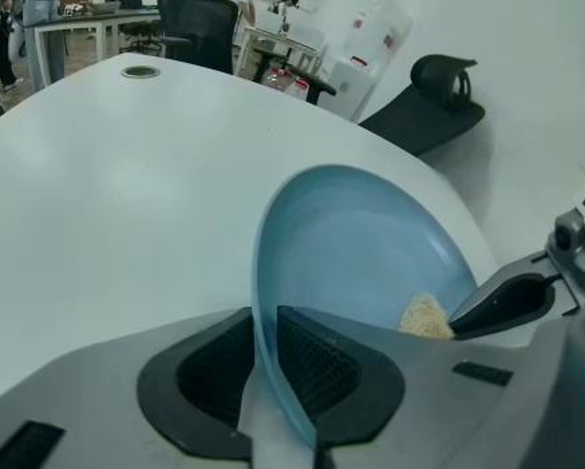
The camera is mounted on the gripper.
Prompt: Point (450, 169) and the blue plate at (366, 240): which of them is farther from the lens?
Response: Point (450, 169), I'd say.

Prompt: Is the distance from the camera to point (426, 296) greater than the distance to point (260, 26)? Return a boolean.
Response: false

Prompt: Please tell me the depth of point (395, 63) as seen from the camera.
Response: 900 mm or so.

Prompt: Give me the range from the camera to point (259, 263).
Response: Approximately 122 mm.

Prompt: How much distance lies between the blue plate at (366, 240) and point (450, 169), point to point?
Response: Approximately 678 mm.

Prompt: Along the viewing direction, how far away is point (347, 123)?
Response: I'd estimate 400 mm.

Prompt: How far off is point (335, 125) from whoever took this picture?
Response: Looks like 361 mm.

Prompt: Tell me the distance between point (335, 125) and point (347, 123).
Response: Estimated: 60 mm.

